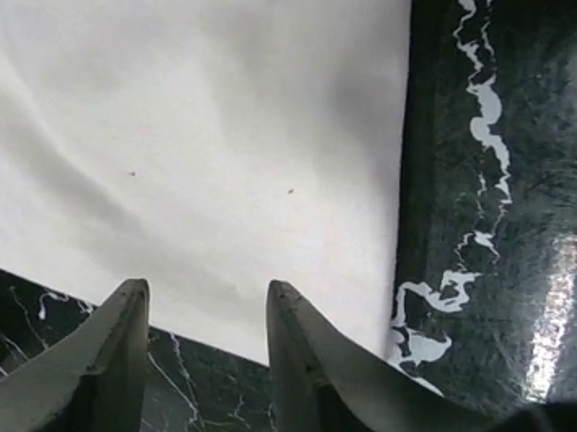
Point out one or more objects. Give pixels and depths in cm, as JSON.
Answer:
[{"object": "cream shirt", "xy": [126, 56], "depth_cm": 19.2}]

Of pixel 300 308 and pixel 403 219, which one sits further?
pixel 403 219

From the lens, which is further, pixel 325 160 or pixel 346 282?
pixel 346 282

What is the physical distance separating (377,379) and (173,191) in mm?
150

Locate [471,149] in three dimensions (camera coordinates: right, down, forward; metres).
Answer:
(0.046, -0.017, 0.170)

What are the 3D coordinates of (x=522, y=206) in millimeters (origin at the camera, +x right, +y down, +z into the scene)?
(61, -3, 175)

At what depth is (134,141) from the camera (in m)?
0.216

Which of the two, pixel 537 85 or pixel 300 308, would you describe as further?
pixel 537 85

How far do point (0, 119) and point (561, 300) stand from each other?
0.206m

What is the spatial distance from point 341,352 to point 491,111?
87mm

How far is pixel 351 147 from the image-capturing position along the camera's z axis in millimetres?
181

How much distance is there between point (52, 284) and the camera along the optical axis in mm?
318

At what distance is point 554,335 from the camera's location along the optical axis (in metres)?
0.202

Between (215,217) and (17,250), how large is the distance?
5.48 inches

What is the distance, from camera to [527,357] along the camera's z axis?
21.4cm

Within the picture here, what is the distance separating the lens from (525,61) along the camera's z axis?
0.149m

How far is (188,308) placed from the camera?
27.6 centimetres

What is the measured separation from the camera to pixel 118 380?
0.306ft
